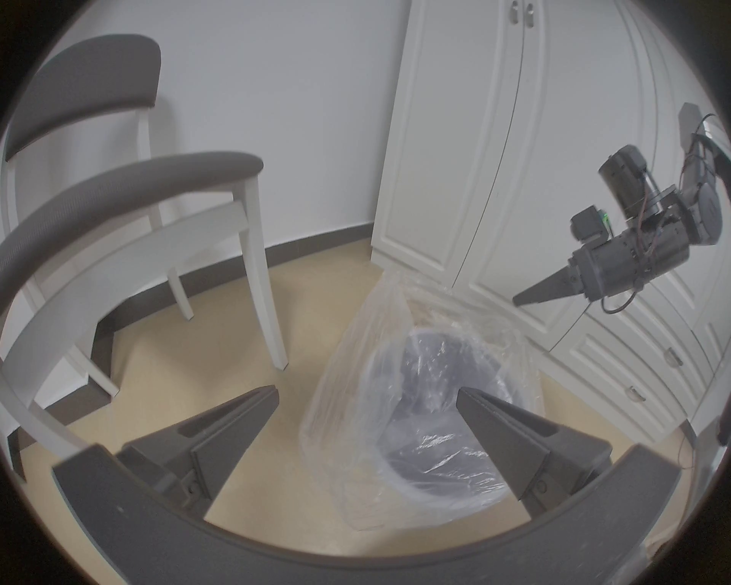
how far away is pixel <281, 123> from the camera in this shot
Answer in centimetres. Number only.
49.8
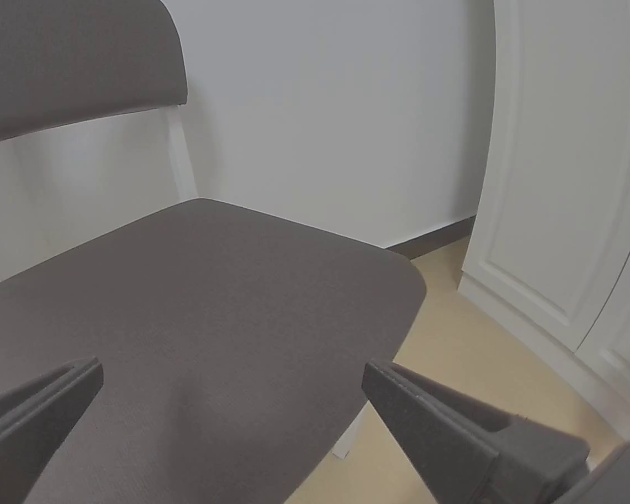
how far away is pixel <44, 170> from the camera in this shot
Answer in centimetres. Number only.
37.5
